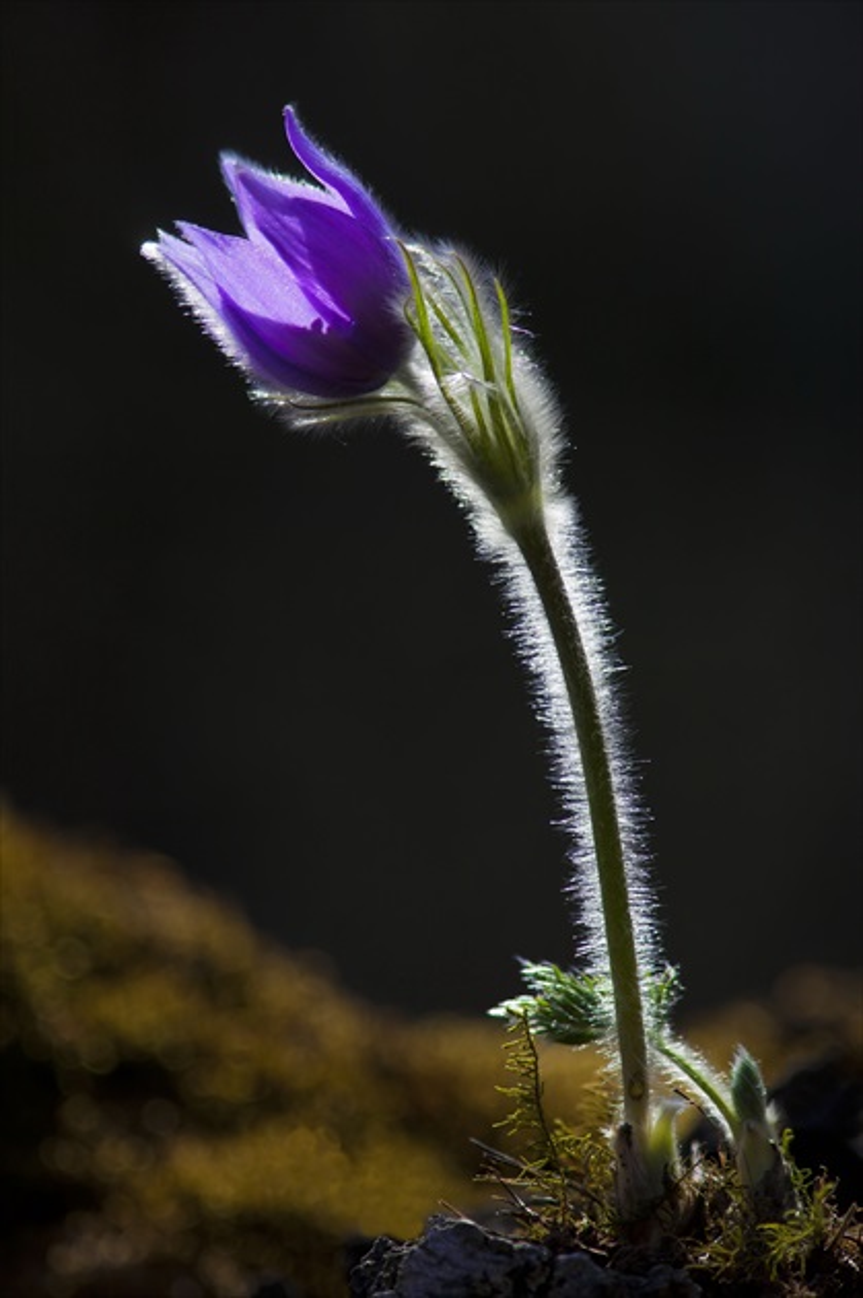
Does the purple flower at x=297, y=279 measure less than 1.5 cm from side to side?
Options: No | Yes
No
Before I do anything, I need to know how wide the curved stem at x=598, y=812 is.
0.3 cm
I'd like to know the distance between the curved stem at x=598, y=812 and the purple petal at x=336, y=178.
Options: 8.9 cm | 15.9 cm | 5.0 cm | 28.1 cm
8.9 cm
